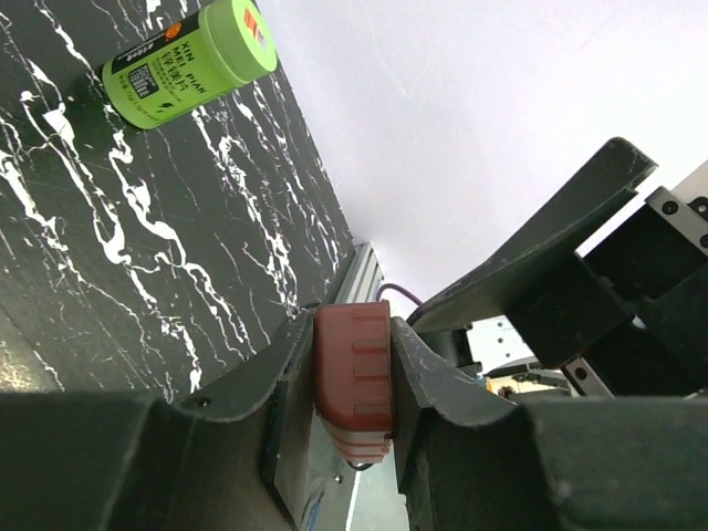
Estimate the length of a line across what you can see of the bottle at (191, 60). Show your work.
Physical size ≈ 11.6 cm
Endpoints: (109, 100), (267, 25)
Apparent size = √((267 − 109)² + (100 − 25)²) = 175 px
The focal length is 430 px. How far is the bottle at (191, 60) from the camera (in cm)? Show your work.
Distance from the camera = focal length × physical size ÷ apparent size = 430 × 11.6 ÷ 175 = 28.5 cm
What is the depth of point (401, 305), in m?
0.83
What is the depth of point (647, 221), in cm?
18.9
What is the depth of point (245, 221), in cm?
40.7
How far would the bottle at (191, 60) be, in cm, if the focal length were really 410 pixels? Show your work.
Distance from the camera = focal length × physical size ÷ apparent size = 410 × 11.6 ÷ 175 = 27.2 cm
